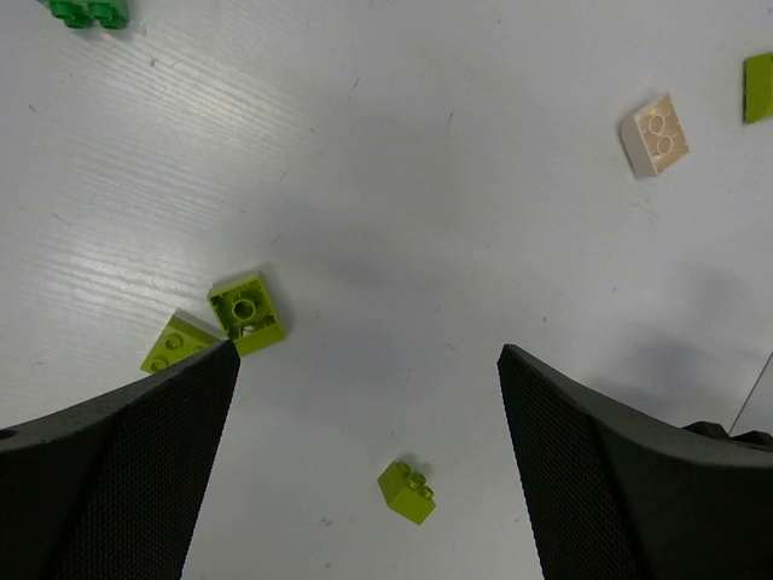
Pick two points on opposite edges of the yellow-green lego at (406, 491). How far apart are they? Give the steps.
Actual size ≈ 4.2 cm
Edge pixels: (382, 475), (432, 509)
Size in pixels = √((432 − 382)² + (509 − 475)²) = 60 px
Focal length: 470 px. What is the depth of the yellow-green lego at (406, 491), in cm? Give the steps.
Distance from the camera = focal length × actual size / size in pixels = 470 × 4.2 / 60 = 32.9 cm
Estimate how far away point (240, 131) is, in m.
0.271
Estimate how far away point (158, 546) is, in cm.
9.9
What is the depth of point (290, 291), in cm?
30.1
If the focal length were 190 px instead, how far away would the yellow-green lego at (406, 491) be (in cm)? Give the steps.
Distance from the camera = focal length × actual size / size in pixels = 190 × 4.2 / 60 = 13.3 cm
